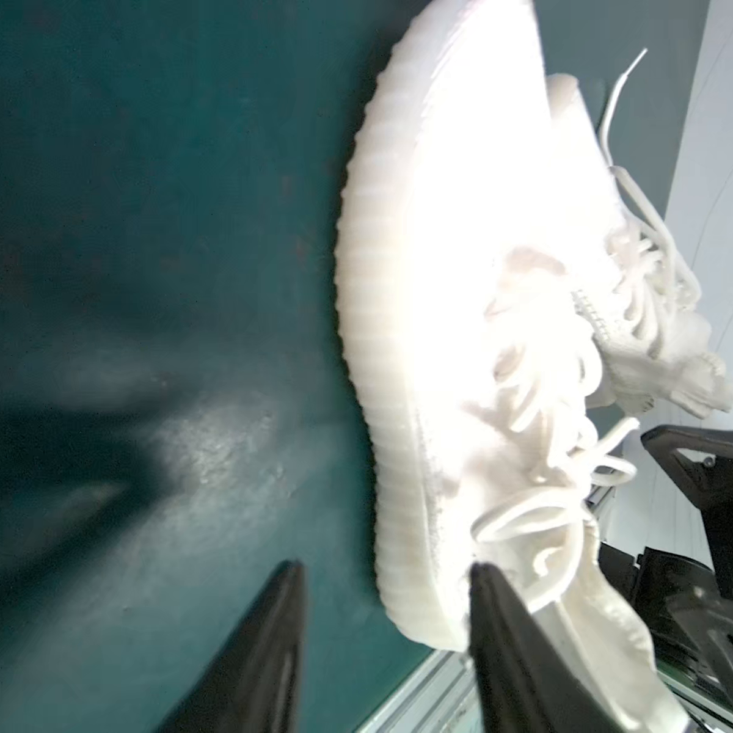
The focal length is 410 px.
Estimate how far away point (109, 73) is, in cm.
7.8
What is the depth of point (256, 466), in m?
0.122
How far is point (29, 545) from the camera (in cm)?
8.3
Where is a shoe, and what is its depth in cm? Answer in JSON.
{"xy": [636, 291], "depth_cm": 21.6}
